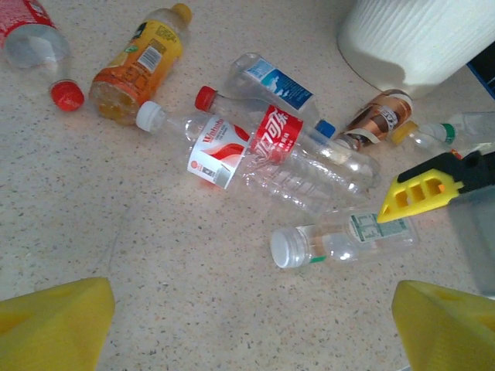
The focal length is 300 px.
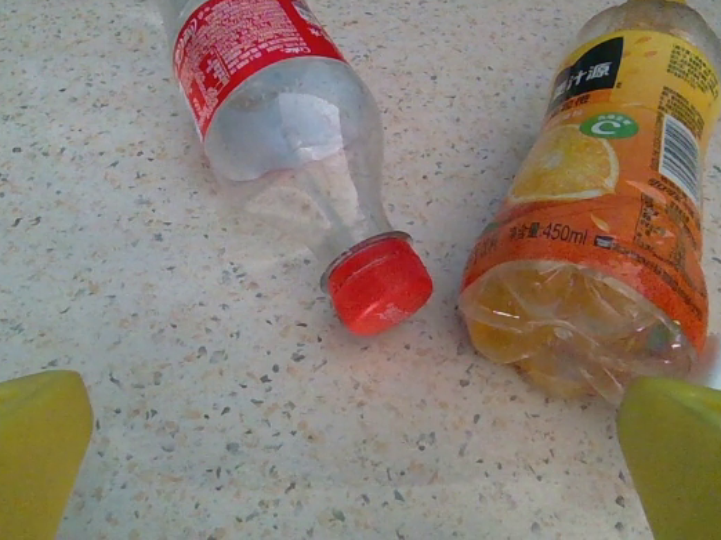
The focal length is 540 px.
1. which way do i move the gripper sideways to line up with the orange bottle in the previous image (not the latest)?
left
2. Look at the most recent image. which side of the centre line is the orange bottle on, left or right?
right
